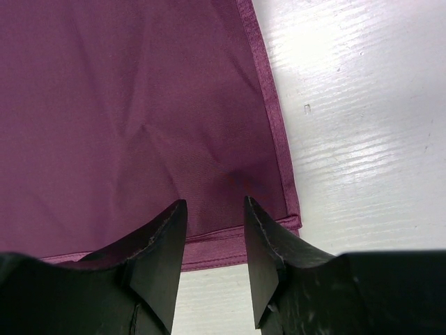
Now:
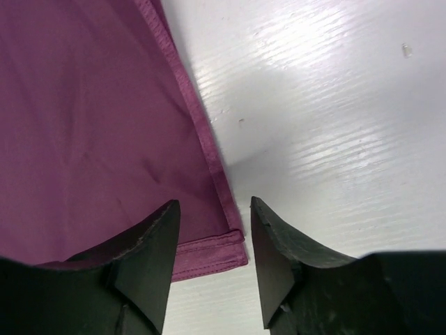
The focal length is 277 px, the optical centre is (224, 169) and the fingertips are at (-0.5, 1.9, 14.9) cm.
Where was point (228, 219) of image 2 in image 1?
[288, 203]
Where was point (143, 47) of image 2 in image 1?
[221, 15]
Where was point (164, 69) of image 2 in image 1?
[240, 40]
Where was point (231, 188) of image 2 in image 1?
[294, 172]
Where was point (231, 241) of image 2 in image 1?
[287, 227]
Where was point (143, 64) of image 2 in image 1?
[218, 33]
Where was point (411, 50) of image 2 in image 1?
out of view
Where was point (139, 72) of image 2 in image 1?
[212, 41]
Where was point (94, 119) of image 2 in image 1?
[156, 90]
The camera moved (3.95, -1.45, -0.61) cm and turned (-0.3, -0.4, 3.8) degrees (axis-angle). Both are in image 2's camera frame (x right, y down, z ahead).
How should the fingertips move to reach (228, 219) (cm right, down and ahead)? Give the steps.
Match in image 1: (288, 203)
Lens distortion: small
Without the rotation = (288, 203) rotated by (0.3, 0.4, -3.8) degrees = (292, 197)
Disparity in x = 292 - 228 = 64 px
Pixels from centre = 292 - 224 = 68 px
Depth = (focal length · move right - pixels from centre · move ahead) / disparity = (277 · 3.95 - 68 · (-0.61)) / 64 = (1094.15 - (-41.48)) / 64 = 1135.63 / 64 = 17.7 cm
Right of the camera = (x - centre x) · depth / focal length = (228 - 224) · 17.7 / 277 = 0.3 cm
Down from the camera = (y - centre y) · depth / focal length = (219 - 169) · 17.7 / 277 = 3.2 cm
Offset = (right, down, depth) - fingertips = (0.3, 3.2, 17.7) - (-0.5, 1.9, 14.9) = (0.8, 1.3, 2.8) cm
Between the fingers? no
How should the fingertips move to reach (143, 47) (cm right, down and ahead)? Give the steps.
Match in image 1: (221, 15)
Lens distortion: small
Without the rotation = (221, 15) rotated by (0.3, 0.4, -3.8) degrees = (213, 14)
Disparity in x = 213 - 143 = 70 px
Pixels from centre = 213 - 224 = -11 px
Depth = (focal length · move right - pixels from centre · move ahead) / disparity = (277 · 3.95 - (-11) · (-0.61)) / 70 = (1094.15 - 6.71) / 70 = 1087.44 / 70 = 15.5 cm
Right of the camera = (x - centre x) · depth / focal length = (143 - 224) · 15.5 / 277 = -4.5 cm
Down from the camera = (y - centre y) · depth / focal length = (47 - 169) · 15.5 / 277 = -6.8 cm
Offset = (right, down, depth) - fingertips = (-4.5, -6.8, 15.5) - (-0.5, 1.9, 14.9) = (-4.0, -8.7, 0.6) cm
Between the fingers? no
